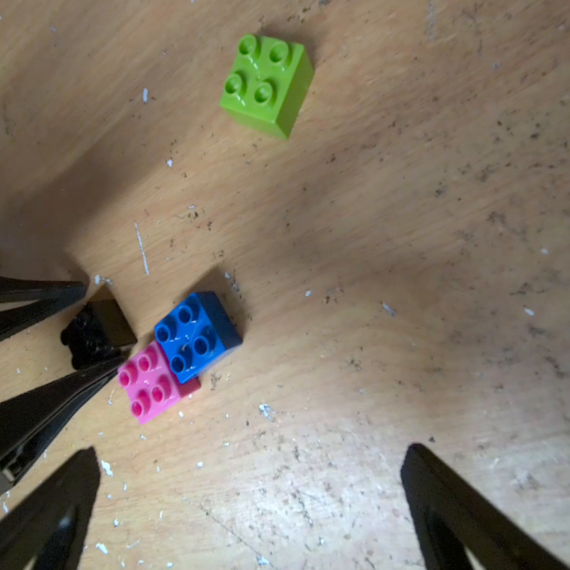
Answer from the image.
If a zoomed-in crop is centered on the green brick at (266, 86) and I want it on the pink brick at (146, 376) instead, which way do I slide the crop, left or right? Format: JSON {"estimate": "left"}
If a text caption were centered exactly between the green brick at (266, 86) and the pink brick at (146, 376), on which side of the caption would the green brick at (266, 86) be: left or right? Format: JSON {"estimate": "right"}
If you rotated this photo by 180 degrees, would the green brick at (266, 86) be the higher of the two, compared with the pink brick at (146, 376)? Format: JSON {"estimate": "no"}
Trimming the picture strip by strip from its top, does the pink brick at (146, 376) survive longer than the green brick at (266, 86)? Format: JSON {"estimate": "yes"}
